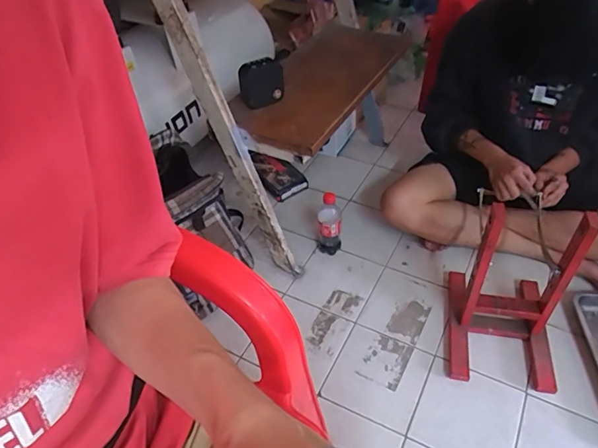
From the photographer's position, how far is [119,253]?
0.340m

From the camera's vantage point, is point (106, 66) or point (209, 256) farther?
point (209, 256)

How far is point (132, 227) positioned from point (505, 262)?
1293mm

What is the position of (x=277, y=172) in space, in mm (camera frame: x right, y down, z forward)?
(-74, -183, 1643)

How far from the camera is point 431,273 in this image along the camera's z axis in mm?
1305

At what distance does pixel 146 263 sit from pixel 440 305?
3.242 ft

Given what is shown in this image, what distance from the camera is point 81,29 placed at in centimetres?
26.0

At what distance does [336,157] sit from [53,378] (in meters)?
1.555

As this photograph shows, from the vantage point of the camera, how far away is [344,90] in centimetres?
123.2

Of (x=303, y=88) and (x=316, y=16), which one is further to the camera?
(x=316, y=16)

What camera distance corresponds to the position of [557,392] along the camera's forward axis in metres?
1.013

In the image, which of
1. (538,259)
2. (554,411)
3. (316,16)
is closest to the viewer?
(554,411)

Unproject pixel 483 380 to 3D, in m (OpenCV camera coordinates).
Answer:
(0.434, 0.366, 1.042)

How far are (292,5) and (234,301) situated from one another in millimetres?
2543

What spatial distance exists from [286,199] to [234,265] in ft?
3.377

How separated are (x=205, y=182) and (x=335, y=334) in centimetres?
48.9

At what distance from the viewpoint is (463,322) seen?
1.103 meters

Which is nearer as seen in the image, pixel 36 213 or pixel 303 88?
pixel 36 213

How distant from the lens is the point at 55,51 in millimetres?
241

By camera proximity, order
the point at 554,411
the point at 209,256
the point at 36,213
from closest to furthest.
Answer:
1. the point at 36,213
2. the point at 209,256
3. the point at 554,411

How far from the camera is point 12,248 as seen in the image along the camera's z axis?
259mm

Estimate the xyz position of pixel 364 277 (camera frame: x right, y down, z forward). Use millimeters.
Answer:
(190, 154, 1295)

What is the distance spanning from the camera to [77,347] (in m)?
0.324
